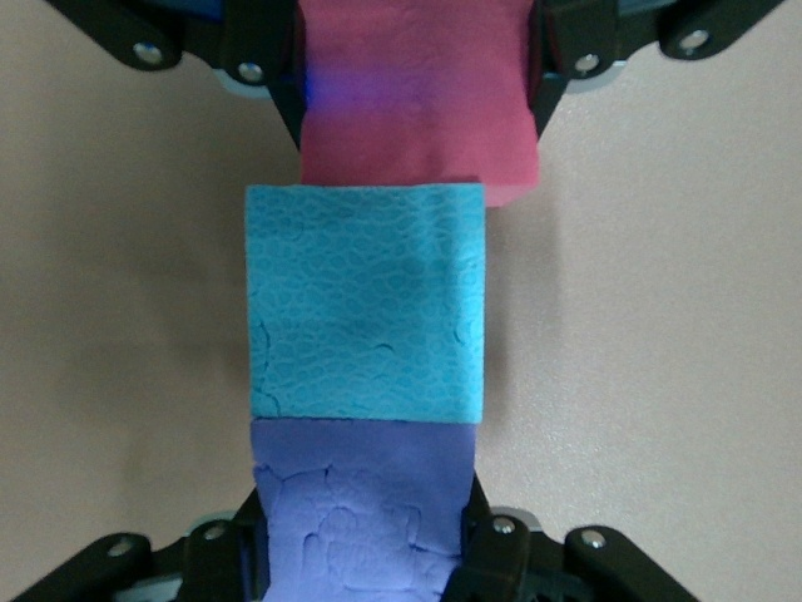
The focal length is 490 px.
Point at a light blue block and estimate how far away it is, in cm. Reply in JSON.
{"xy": [366, 276], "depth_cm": 11.7}
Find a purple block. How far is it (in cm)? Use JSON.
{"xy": [364, 496], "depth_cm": 11.9}
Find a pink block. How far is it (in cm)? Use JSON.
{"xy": [416, 82], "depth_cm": 11.6}
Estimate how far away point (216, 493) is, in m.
0.188
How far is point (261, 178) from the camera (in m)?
0.183
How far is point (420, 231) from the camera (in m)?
0.116
